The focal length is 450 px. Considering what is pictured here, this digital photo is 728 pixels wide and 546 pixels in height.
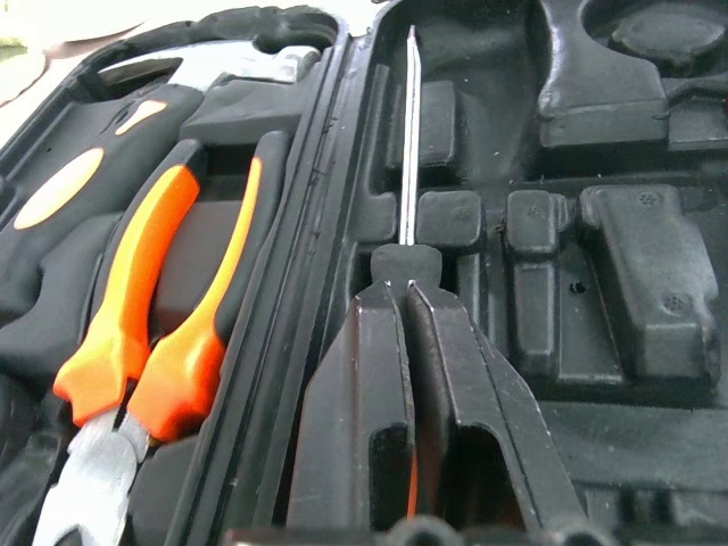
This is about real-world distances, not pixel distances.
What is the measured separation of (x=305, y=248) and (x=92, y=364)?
62 mm

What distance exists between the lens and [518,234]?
0.114 m

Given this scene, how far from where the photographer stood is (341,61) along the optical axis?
165 mm

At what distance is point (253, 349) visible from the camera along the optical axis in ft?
0.347

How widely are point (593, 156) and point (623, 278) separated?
0.048 metres

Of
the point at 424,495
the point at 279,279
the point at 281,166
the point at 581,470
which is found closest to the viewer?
the point at 424,495

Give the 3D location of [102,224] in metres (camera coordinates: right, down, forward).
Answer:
(-0.086, -0.017, 0.150)

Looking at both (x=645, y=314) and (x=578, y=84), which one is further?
(x=578, y=84)

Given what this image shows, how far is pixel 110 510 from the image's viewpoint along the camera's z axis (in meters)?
0.096

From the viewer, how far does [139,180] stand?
0.162m

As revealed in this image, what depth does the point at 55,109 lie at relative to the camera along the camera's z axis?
0.657 feet

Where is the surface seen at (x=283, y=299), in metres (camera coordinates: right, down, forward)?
(-0.019, 0.006, 0.112)

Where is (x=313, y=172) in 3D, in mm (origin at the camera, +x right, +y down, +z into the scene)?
(-15, -31, 136)

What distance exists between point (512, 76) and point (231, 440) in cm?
14.9

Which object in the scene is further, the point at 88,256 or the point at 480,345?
the point at 88,256

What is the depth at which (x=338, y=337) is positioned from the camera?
77 millimetres

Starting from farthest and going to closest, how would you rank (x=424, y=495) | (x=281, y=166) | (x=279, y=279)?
(x=281, y=166), (x=279, y=279), (x=424, y=495)

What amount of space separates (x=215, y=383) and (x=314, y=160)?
0.235 ft

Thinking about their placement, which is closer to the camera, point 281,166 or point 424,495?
point 424,495

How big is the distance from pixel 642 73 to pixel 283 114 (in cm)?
11.6

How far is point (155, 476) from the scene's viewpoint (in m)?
0.098

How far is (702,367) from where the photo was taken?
0.294 feet
